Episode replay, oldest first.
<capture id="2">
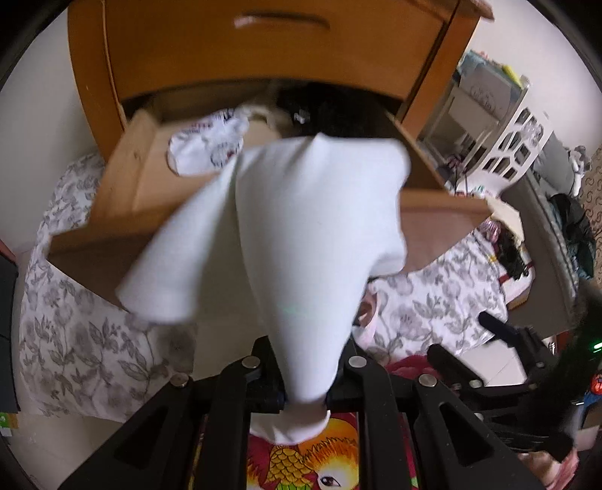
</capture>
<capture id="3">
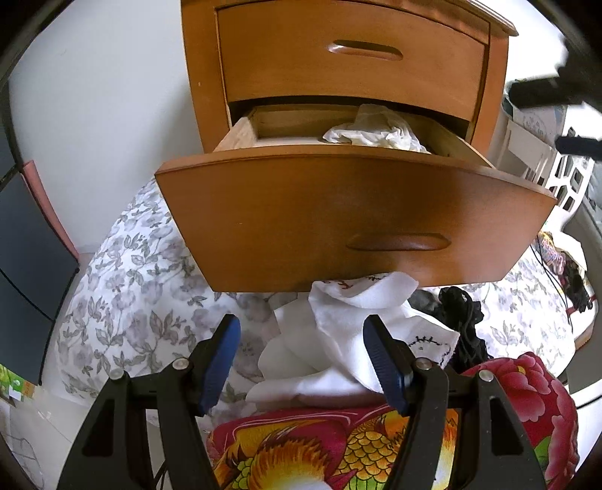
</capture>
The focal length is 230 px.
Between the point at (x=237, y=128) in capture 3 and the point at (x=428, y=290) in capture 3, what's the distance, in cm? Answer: Around 36.1 cm.
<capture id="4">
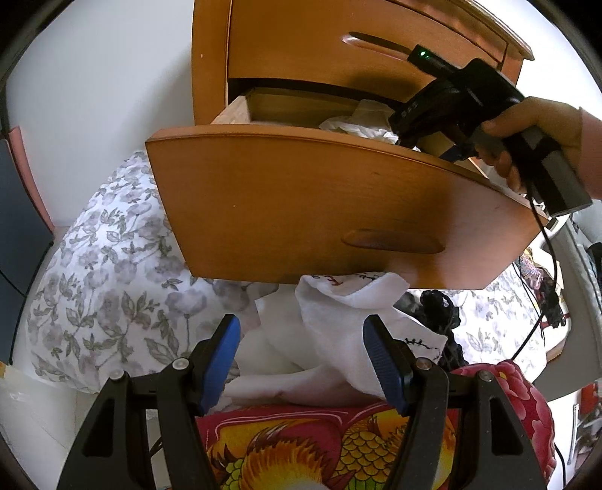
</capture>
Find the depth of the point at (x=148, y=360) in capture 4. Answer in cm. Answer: I'd estimate 25.7 cm.
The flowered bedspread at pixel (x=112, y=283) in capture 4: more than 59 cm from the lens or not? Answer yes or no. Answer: no
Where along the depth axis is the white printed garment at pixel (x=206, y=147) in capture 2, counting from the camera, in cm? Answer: It's roughly 25.8 cm from the lens.
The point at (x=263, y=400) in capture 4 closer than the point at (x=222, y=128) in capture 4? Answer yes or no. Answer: no
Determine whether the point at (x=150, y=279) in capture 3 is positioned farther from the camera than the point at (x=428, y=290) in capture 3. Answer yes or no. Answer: yes
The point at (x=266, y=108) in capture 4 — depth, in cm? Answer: 34.8 cm.
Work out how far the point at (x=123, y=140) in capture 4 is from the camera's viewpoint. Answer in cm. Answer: The depth is 58.8 cm.
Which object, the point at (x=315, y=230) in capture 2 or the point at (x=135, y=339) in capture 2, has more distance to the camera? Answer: That's the point at (x=135, y=339) in capture 2.
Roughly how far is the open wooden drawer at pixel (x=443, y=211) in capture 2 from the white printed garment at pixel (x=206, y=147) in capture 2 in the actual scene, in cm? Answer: Roughly 27.8 cm in a straight line.
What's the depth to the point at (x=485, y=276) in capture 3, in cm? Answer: Depth: 22.1 cm.
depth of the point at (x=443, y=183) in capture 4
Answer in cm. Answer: The point at (x=443, y=183) in capture 4 sits about 13.1 cm away.
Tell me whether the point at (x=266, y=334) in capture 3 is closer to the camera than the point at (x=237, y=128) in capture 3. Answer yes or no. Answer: no
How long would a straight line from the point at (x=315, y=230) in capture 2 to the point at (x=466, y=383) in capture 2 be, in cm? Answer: Somewhere around 13.7 cm.
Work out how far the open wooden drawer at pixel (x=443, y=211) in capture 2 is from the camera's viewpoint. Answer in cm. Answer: 15.3 cm.
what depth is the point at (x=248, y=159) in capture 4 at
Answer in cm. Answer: Approximately 12.2 cm.
